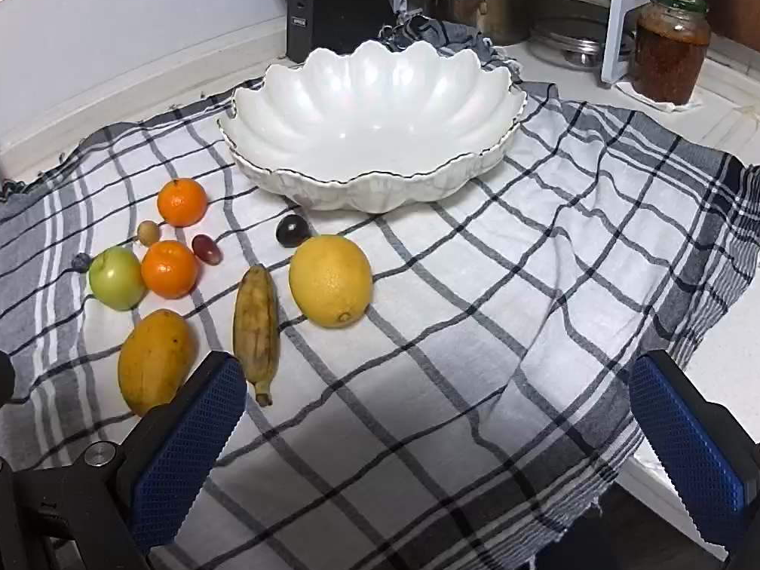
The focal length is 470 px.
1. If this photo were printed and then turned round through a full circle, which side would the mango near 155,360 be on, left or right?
Left.
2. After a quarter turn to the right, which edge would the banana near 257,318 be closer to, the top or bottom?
Top.
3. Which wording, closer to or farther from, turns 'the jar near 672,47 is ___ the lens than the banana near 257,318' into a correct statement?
Farther from.
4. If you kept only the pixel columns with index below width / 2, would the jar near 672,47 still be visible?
No.
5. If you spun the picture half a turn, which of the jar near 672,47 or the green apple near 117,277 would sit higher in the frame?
The green apple.
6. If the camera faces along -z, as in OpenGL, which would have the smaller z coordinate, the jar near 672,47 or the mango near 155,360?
The jar.
